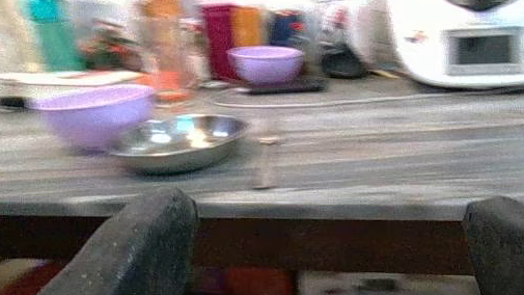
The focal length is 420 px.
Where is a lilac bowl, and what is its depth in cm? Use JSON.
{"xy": [88, 118], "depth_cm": 48.3}
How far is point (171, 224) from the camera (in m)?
0.085
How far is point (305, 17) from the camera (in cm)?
92.4
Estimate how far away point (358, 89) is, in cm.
77.2
